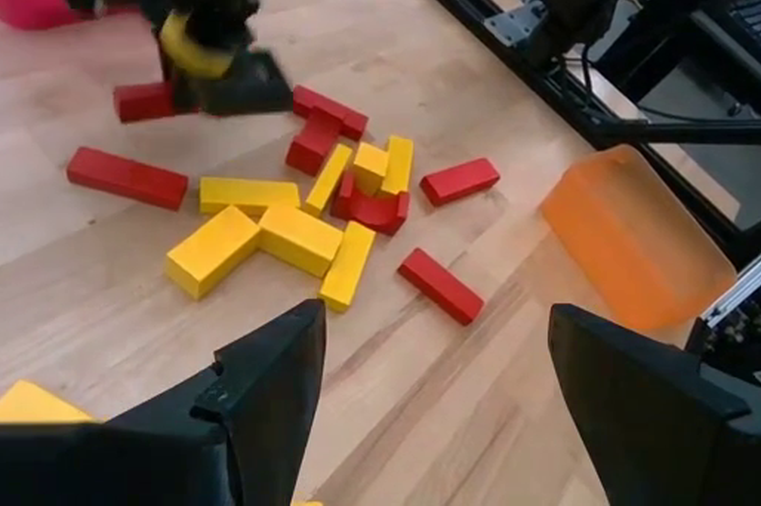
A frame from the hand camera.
Does the red block at pixel (113, 173) have a width above 1 cm?
1: No
2: Yes
-> 2: Yes
Is a finger opening of 5 cm too small for the yellow block at pixel (205, 256)?
1: No
2: Yes
-> 1: No
How far should the red block at pixel (113, 173) move left/right, up/down and forward/back, in the camera's frame, to reach where the yellow block at pixel (205, 256) is?
1: left: 7.3 cm, then down: 5.8 cm, then back: 1.8 cm
2: left: 7.3 cm, then up: 5.8 cm, then back: 1.8 cm
3: right: 7.3 cm, then up: 5.8 cm, then back: 1.8 cm
4: right: 7.3 cm, then down: 5.8 cm, then back: 1.8 cm
-> 4: right: 7.3 cm, then down: 5.8 cm, then back: 1.8 cm
